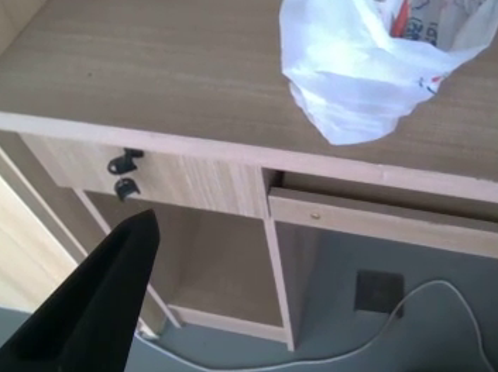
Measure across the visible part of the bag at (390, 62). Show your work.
Actual size ≈ 15.5 cm
Edge pixels: (282, 62), (464, 62)
Size in pixels = 464 - 282 = 182 px
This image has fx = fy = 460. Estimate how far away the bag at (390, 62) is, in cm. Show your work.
Distance from the camera = focal length * actual size / size in pixels = 460 * 15.5 / 182 = 39.2 cm
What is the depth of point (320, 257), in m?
1.194
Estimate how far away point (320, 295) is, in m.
1.142
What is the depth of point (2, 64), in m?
0.526
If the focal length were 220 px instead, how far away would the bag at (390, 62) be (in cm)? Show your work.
Distance from the camera = focal length * actual size / size in pixels = 220 * 15.5 / 182 = 18.7 cm
